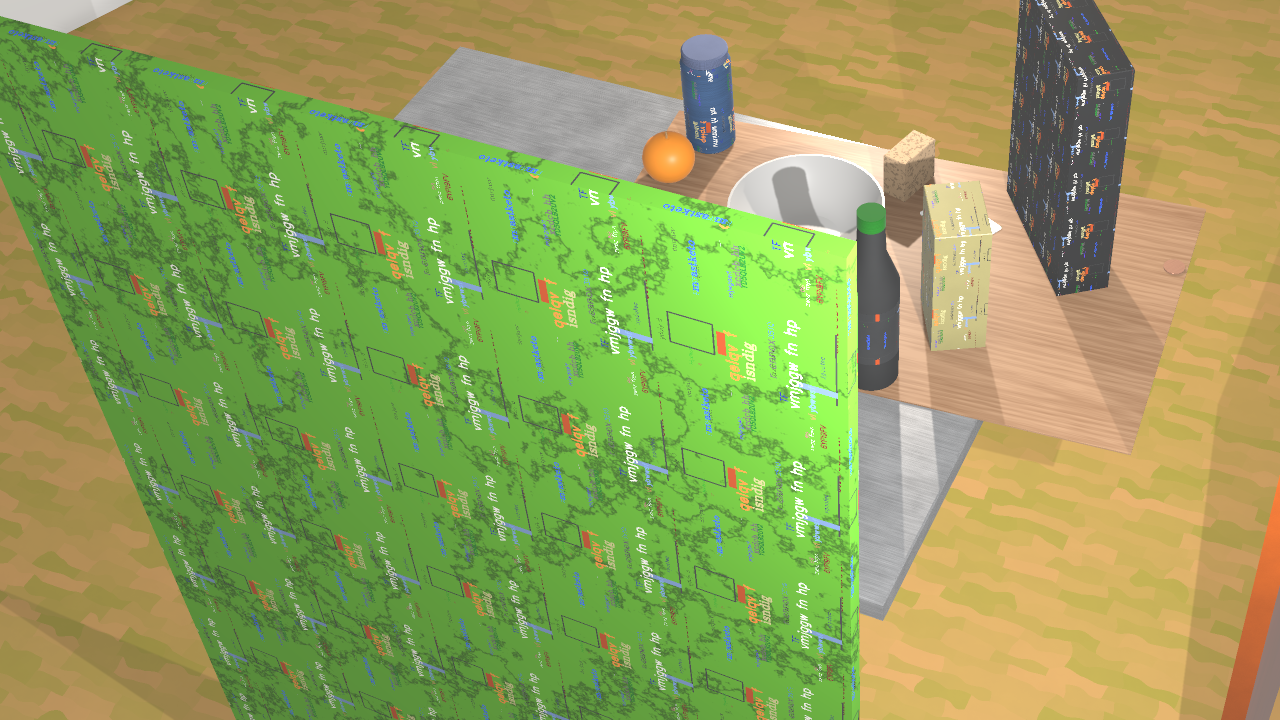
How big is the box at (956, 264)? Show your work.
True span ~ 18.6 cm
Endpoints: (956, 182), (956, 348)
Span in the image = 348 - 182 = 166 px
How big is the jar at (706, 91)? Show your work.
True span ~ 15.1 cm
Endpoints: (703, 34), (711, 153)
Span in the image = sqrt((711 - 703)**2 + (153 - 34)**2) = 119 px
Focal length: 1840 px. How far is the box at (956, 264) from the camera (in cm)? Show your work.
Depth = focal length * true span / span in the image = 1840 * 18.6 / 166 = 206.2 cm
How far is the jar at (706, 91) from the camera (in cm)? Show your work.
Depth = focal length * true span / span in the image = 1840 * 15.1 / 119 = 233.5 cm
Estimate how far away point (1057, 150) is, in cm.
198.0
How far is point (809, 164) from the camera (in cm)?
221.4
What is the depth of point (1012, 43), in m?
3.66
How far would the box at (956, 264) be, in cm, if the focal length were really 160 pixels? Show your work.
Depth = focal length * true span / span in the image = 160 * 18.6 / 166 = 17.9 cm
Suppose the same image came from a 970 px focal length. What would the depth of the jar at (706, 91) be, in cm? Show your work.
Depth = focal length * true span / span in the image = 970 * 15.1 / 119 = 123.1 cm
